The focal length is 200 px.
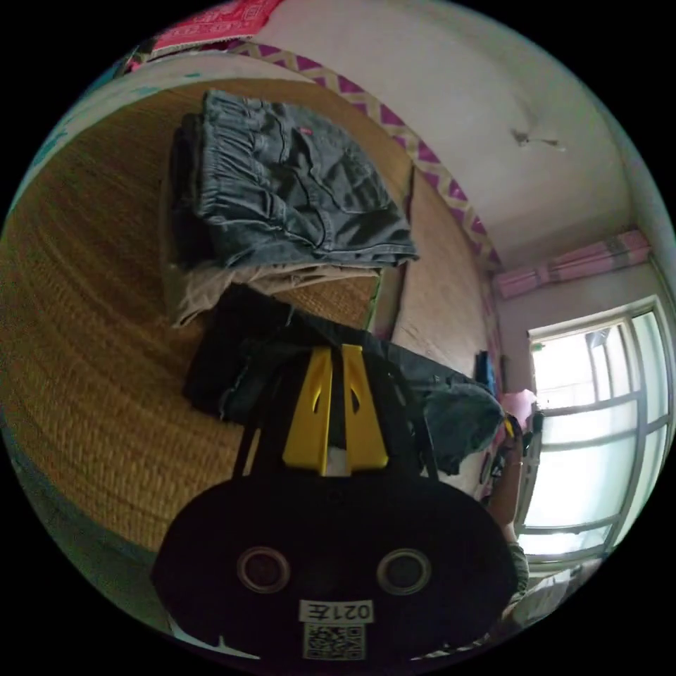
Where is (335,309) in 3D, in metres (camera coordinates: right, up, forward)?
(-0.012, 0.062, 0.360)

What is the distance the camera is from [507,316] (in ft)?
5.326

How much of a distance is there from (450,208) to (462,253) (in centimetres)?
66.7

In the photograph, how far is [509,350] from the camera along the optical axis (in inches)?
59.08

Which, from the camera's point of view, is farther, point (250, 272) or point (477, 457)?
point (477, 457)

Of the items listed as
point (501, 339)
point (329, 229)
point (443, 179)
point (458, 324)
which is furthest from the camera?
point (501, 339)

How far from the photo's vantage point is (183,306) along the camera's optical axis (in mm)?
182

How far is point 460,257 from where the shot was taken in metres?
1.121

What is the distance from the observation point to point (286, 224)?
16.5 centimetres

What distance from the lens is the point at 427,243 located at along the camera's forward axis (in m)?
0.772

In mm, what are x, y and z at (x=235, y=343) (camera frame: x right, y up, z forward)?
(-133, 0, 230)

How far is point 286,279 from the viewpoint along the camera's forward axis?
0.969ft

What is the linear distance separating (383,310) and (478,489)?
3.814ft

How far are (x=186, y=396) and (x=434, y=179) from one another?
2087 millimetres

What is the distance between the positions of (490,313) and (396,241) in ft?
5.284

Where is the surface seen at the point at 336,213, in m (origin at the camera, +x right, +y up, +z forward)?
(-0.007, 0.170, 0.231)

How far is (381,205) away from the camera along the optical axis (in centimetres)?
31.8

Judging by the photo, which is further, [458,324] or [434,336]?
[458,324]

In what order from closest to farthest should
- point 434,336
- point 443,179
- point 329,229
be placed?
point 329,229 < point 434,336 < point 443,179

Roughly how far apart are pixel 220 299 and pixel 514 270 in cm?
246.4

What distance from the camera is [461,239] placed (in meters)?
1.342

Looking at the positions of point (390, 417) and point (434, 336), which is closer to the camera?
point (390, 417)

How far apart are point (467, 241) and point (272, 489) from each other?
2.191 metres
